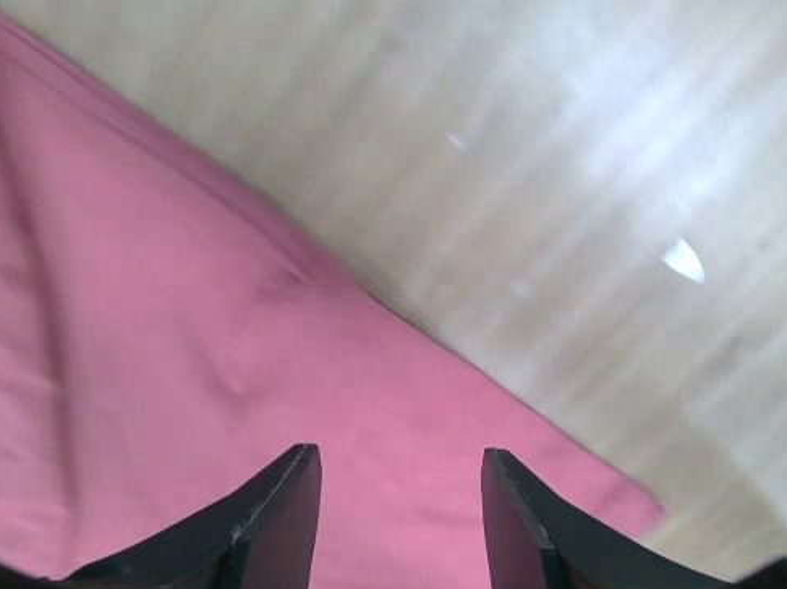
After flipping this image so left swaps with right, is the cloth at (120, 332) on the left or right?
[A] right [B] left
A
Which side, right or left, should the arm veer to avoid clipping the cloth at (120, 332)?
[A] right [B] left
A
